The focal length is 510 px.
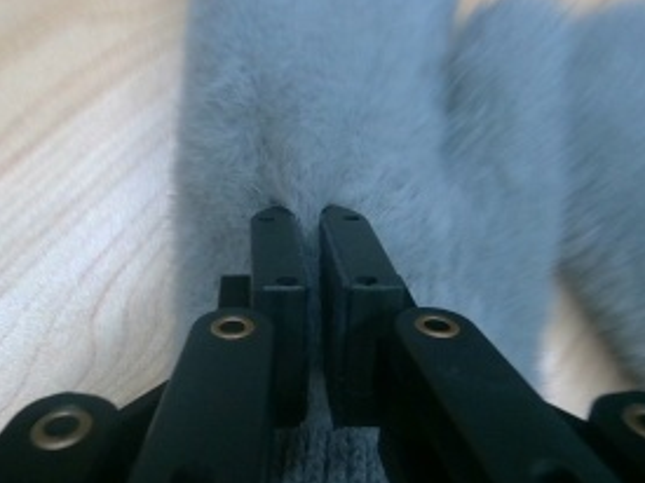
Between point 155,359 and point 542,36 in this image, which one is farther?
point 542,36

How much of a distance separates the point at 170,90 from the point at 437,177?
3.19 inches

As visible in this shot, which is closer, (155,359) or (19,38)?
(155,359)

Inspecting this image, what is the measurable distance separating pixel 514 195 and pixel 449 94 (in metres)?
0.039

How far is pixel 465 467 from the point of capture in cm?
5.6

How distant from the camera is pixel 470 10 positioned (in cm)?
17.7

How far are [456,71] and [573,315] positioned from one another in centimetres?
7.8

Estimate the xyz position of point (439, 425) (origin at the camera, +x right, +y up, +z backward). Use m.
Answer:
(0.014, -0.022, -0.062)

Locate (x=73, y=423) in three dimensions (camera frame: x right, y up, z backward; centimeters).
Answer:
(-3.0, -2.2, -5.9)

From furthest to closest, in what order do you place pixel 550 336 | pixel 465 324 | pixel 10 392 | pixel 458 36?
1. pixel 458 36
2. pixel 550 336
3. pixel 10 392
4. pixel 465 324

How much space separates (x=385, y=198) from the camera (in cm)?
13.7

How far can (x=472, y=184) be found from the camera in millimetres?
144

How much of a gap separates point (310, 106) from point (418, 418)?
94 millimetres

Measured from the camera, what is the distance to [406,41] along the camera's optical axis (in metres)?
0.159

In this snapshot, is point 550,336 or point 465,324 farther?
point 550,336

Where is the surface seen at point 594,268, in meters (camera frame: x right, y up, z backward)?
(0.068, -0.007, -0.135)

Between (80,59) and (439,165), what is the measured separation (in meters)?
0.109

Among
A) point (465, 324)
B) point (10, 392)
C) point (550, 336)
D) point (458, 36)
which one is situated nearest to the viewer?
point (465, 324)

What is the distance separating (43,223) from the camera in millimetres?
128

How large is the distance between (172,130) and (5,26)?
6.2 centimetres

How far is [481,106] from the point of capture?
0.493 ft

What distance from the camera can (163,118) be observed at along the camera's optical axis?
0.144 meters

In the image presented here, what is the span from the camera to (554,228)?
0.139 metres
